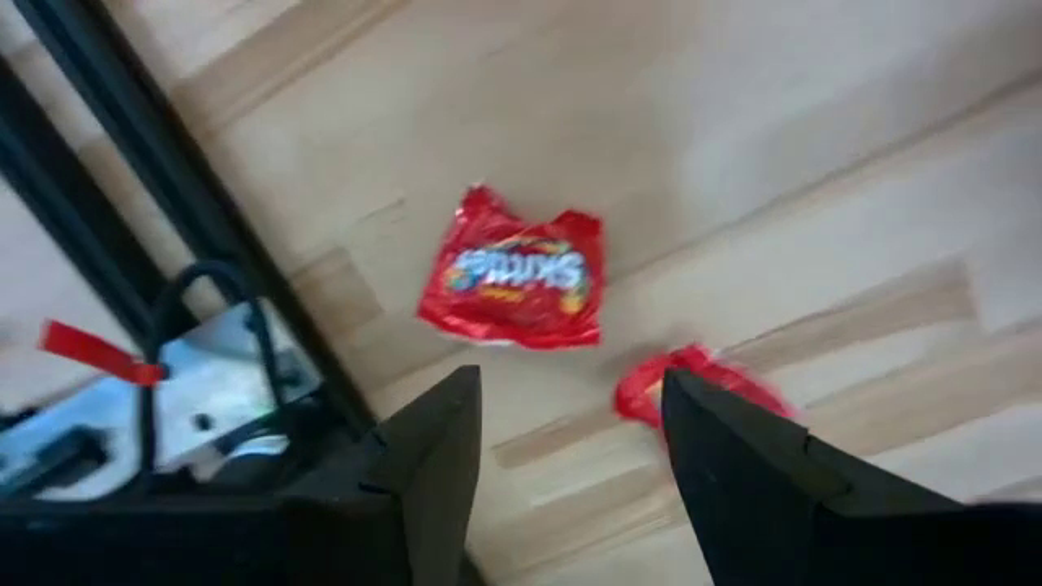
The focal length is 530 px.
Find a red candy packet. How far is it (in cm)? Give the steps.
Position in the image: (515, 284)
Edges: (438, 252), (601, 297)
Span in pixels = sqrt((601 - 438)^2 + (297 - 252)^2) = 169 px
Real span: about 7.5 cm
Distance from the camera = focal length * real span / span in pixels = 530 * 7.5 / 169 = 23.5 cm
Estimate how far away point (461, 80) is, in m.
0.220
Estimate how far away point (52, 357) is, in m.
0.273
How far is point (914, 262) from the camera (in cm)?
23.1
